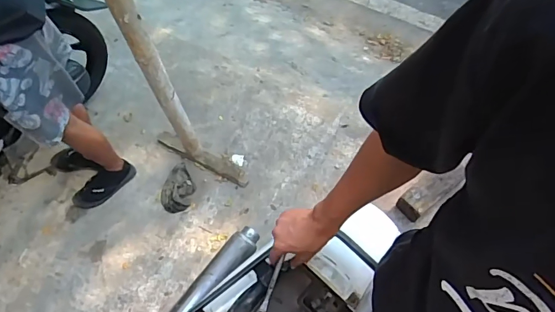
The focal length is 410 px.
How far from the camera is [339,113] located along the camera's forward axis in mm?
1971

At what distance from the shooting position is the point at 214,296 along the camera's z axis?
2.626ft

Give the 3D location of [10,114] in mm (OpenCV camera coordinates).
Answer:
(-767, -118, 1190)

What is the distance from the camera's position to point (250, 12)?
8.297ft

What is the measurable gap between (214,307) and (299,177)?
1.041 meters

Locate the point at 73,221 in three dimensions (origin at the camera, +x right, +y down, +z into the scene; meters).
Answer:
(-0.830, 0.265, 1.687)

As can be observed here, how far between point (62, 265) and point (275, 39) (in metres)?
1.560

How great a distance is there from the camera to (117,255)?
1.638m

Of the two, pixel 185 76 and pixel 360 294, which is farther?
pixel 185 76

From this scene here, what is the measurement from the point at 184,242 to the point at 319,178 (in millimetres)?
620

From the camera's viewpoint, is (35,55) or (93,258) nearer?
(35,55)

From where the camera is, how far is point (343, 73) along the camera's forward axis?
222.3cm

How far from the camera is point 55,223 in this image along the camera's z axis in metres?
1.691

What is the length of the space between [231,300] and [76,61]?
1.361 meters

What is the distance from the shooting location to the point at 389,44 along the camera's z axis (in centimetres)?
243.4

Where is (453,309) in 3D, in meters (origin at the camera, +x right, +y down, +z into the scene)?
(0.157, 0.137, 0.370)

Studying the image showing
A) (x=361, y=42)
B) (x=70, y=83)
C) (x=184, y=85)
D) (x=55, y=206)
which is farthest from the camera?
(x=361, y=42)

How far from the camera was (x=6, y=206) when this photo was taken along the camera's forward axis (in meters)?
1.771

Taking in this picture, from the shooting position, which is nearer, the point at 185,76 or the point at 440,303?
the point at 440,303

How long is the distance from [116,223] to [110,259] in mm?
145

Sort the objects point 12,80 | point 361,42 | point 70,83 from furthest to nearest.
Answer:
1. point 361,42
2. point 70,83
3. point 12,80

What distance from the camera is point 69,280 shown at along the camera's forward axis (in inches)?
63.24

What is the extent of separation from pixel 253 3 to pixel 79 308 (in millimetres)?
1943
